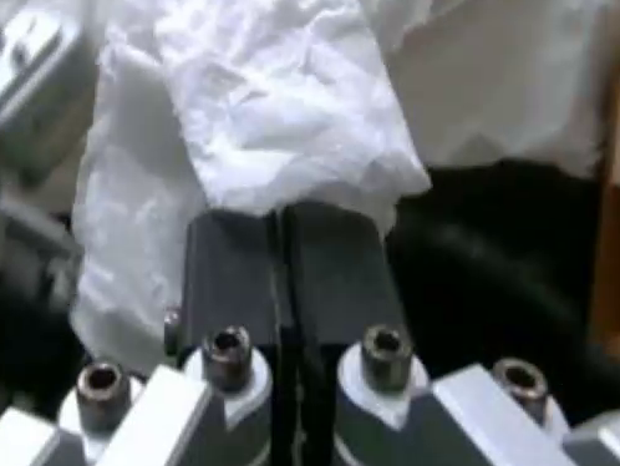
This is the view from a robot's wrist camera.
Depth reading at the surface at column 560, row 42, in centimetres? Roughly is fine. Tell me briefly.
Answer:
Looks like 92 cm.
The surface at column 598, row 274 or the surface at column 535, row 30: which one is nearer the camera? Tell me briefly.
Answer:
Pretty sure it's the surface at column 535, row 30.
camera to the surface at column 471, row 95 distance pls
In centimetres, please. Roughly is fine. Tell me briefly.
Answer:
It's about 84 cm away.
